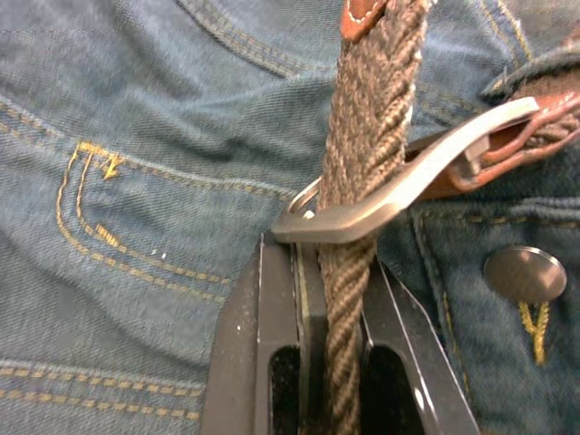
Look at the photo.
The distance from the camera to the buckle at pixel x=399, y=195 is 2.2 inches.
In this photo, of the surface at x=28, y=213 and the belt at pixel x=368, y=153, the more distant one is the surface at x=28, y=213.
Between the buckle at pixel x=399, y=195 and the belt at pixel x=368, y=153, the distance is 0.4 inches.
